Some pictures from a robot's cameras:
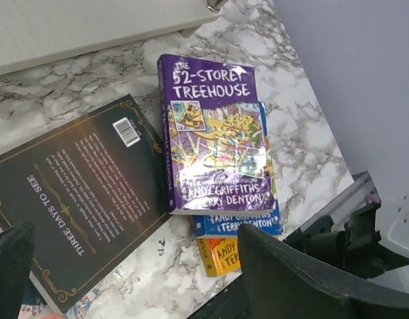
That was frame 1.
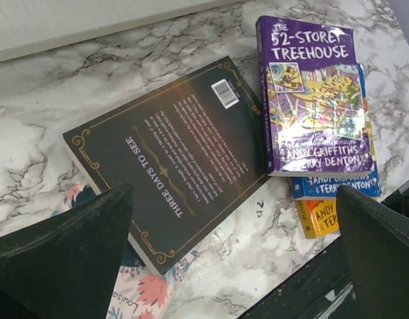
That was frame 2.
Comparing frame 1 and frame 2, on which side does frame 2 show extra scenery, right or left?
left
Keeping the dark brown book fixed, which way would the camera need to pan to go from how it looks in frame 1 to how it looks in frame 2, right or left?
left
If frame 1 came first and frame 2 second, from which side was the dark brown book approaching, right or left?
left
